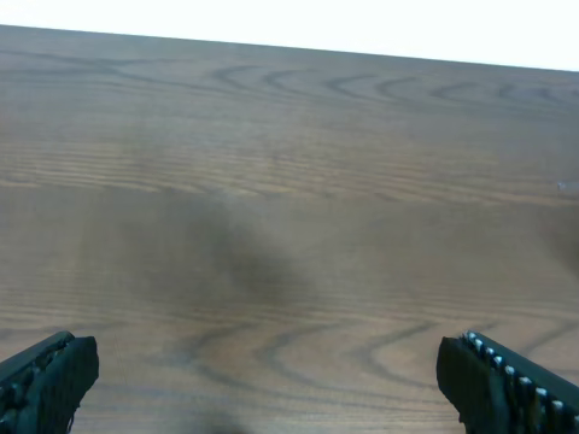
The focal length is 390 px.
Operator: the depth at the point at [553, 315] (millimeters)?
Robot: It's 514 mm away.
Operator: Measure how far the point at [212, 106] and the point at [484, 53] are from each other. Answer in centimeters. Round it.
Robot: Around 55 cm, point to point.
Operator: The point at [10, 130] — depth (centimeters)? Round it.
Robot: 54 cm or so.
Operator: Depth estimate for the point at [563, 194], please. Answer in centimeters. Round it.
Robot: Somewhere near 63 cm.
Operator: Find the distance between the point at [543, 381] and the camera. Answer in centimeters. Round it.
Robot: 7 cm or so.
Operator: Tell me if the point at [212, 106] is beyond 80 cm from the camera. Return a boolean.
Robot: False
